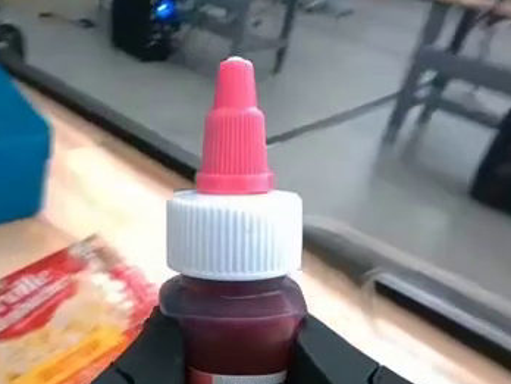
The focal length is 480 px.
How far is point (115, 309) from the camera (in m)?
0.269
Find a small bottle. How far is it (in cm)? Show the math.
Location: (234, 299)
Endpoints: (162, 287), (298, 287)
Size in pixels = 298 - 162 = 136 px
Physical size ≈ 2.6 cm
Distance from the camera = focal length × physical size / size in pixels = 480 × 2.6 / 136 = 9.2 cm
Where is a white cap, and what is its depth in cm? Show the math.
Location: (234, 233)
Endpoints: (168, 235), (301, 235)
Size in pixels = 301 - 168 = 133 px
Physical size ≈ 2.5 cm
Distance from the camera = focal length × physical size / size in pixels = 480 × 2.5 / 133 = 9.0 cm
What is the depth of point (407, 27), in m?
5.219
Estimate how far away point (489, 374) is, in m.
0.294
